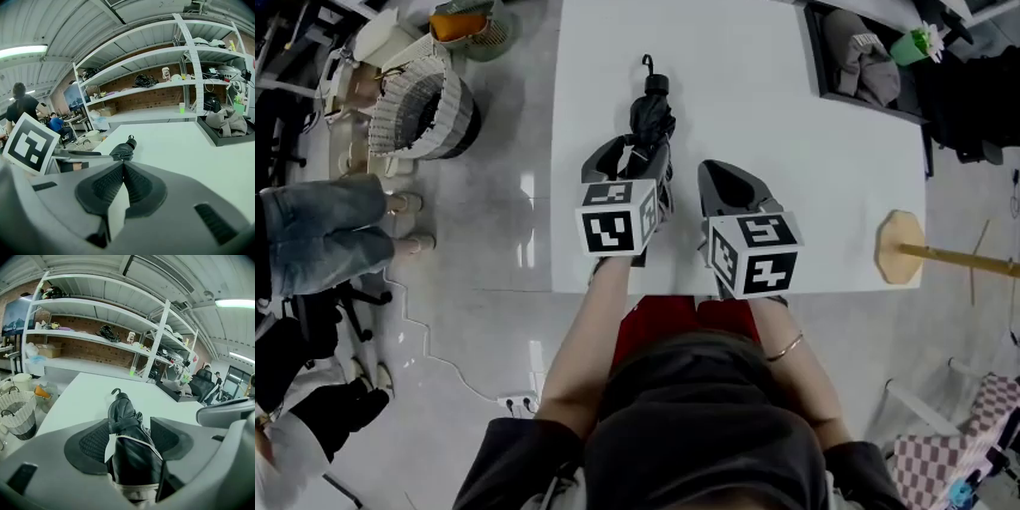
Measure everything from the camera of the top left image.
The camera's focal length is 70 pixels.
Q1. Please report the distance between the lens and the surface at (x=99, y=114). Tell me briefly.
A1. The surface at (x=99, y=114) is at a depth of 1.595 meters.

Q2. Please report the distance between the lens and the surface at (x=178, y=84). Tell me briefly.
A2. The surface at (x=178, y=84) is at a depth of 0.710 meters.

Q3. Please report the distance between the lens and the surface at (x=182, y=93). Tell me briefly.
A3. The surface at (x=182, y=93) is at a depth of 1.184 meters.

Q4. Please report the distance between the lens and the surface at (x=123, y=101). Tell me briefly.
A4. The surface at (x=123, y=101) is at a depth of 1.758 meters.

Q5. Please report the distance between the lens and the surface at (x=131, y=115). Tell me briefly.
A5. The surface at (x=131, y=115) is at a depth of 1.347 meters.

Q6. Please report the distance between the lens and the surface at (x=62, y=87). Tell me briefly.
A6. The surface at (x=62, y=87) is at a depth of 2.416 meters.

